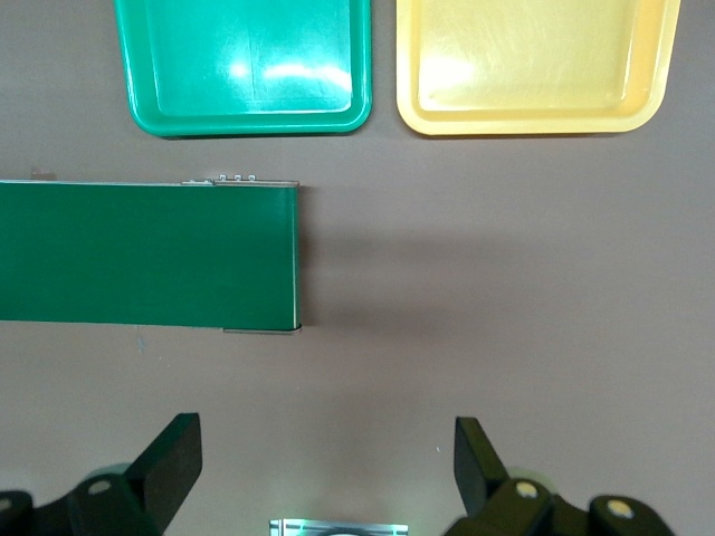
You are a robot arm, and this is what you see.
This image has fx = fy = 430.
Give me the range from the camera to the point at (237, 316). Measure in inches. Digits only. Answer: 17.9
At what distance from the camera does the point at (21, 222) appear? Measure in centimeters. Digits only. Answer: 43.4
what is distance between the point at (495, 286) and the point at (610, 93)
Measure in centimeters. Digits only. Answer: 23.8
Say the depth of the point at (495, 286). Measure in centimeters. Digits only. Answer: 51.2
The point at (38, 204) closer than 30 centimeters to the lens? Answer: no
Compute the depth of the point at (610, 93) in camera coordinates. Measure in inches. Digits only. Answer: 17.7
